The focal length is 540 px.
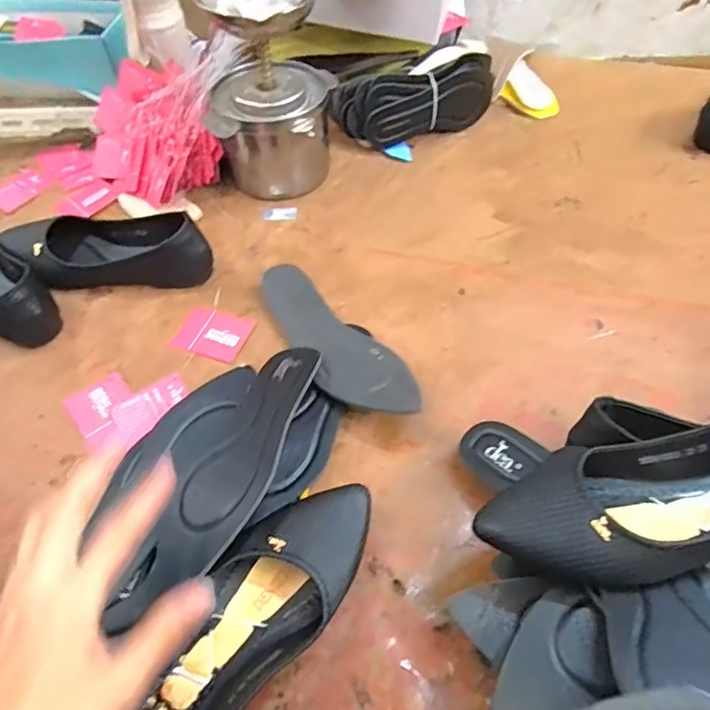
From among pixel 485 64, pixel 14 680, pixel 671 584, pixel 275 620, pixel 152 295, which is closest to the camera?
pixel 14 680

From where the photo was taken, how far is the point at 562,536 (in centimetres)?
34.6

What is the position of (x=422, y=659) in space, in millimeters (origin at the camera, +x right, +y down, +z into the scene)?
(49, 218, 388)

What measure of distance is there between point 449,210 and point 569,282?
0.179m

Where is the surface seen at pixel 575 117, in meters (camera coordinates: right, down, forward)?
(0.325, -0.349, 0.799)

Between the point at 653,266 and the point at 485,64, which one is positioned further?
the point at 485,64

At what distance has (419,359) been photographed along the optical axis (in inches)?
21.26

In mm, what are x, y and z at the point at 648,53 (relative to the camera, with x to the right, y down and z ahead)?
(494, -509, 915)

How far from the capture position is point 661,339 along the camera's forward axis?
1.802 feet

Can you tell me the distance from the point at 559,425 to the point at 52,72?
0.859 meters

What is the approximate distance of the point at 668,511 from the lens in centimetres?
37.3

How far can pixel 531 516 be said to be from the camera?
357 mm

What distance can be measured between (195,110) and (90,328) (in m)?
0.290

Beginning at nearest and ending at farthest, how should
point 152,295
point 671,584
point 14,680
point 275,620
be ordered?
1. point 14,680
2. point 671,584
3. point 275,620
4. point 152,295

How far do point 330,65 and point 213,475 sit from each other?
62.9cm

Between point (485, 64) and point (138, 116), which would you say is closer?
point (138, 116)

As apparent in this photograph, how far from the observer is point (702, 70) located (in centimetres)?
85.4

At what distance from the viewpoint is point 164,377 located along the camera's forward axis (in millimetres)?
538

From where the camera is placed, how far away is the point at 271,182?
0.683 meters

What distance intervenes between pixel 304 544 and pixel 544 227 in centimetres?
48.2

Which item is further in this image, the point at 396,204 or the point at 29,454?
the point at 396,204

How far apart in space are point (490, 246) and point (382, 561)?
1.283ft

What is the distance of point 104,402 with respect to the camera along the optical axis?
523 mm
